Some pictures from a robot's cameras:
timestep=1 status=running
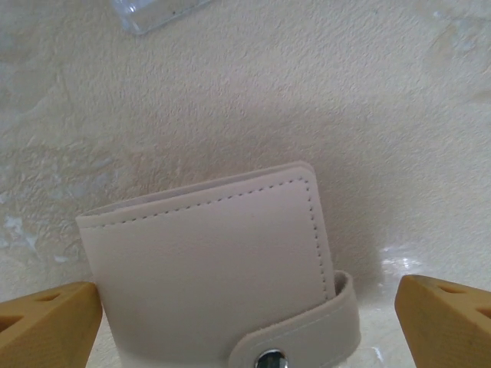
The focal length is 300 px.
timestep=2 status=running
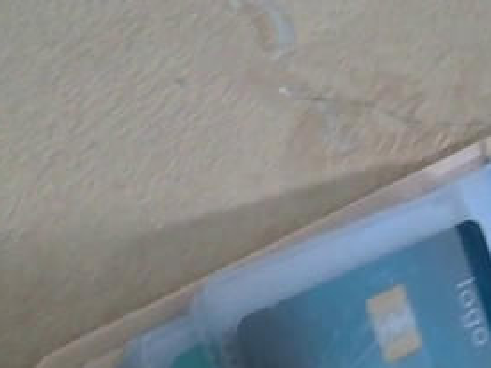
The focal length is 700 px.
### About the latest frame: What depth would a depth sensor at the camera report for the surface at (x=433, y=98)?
0.146 meters.

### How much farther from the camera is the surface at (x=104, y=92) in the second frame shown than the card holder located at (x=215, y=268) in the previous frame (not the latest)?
0.033 meters.

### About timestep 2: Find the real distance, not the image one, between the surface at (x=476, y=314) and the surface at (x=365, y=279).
0.023 meters.

